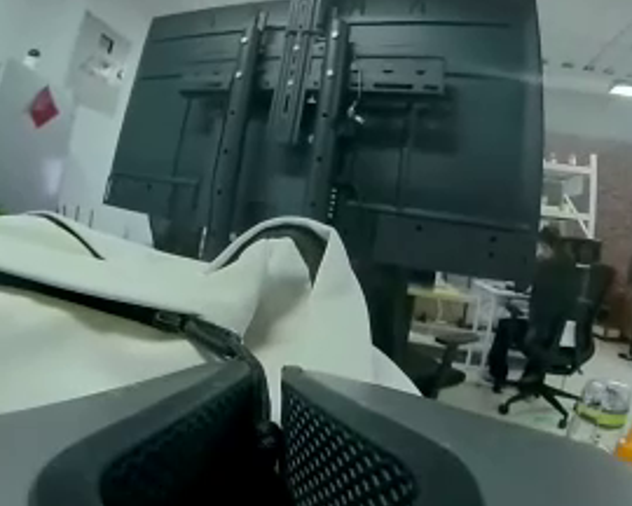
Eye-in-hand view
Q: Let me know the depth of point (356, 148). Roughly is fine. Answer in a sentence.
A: Point (356, 148) is at a depth of 80 centimeters.
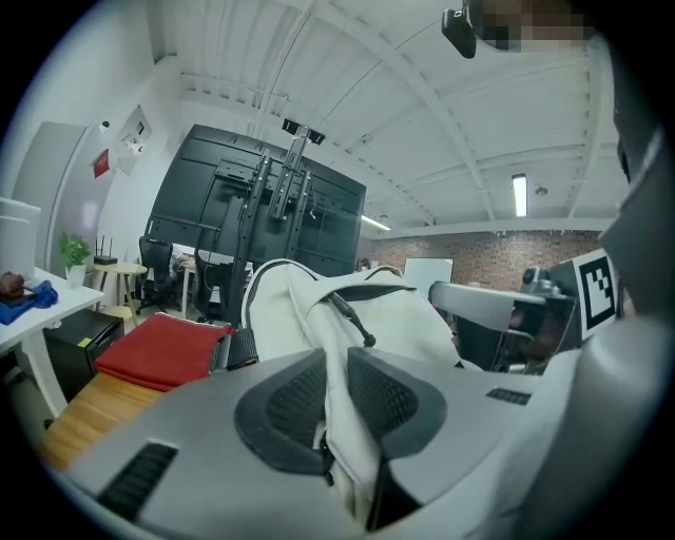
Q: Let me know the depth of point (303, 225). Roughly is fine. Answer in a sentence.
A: Point (303, 225) is at a depth of 88 centimeters.
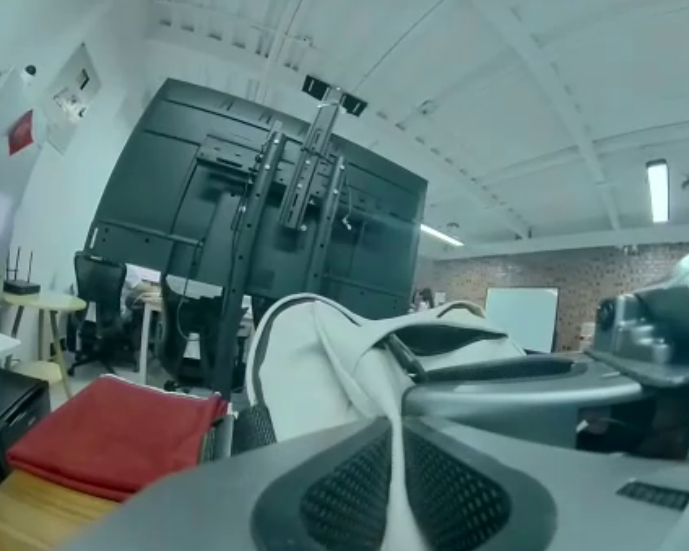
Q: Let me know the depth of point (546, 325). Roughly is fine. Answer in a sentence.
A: Point (546, 325) is at a depth of 273 centimeters.
